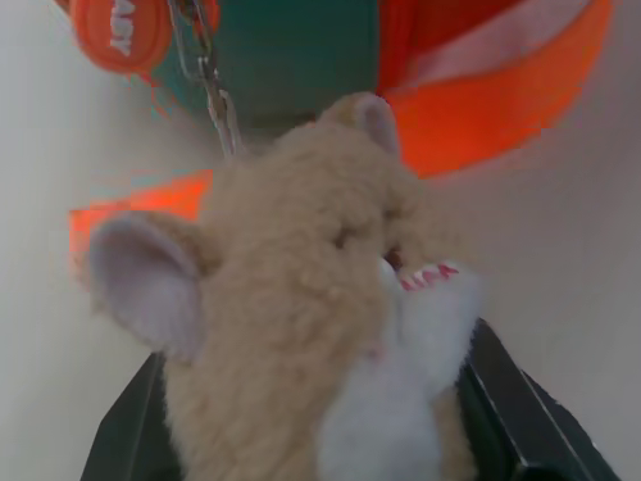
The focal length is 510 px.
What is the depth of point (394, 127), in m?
0.088
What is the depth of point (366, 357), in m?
0.060
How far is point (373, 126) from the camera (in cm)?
8.4
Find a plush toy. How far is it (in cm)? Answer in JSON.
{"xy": [331, 386], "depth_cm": 5.9}
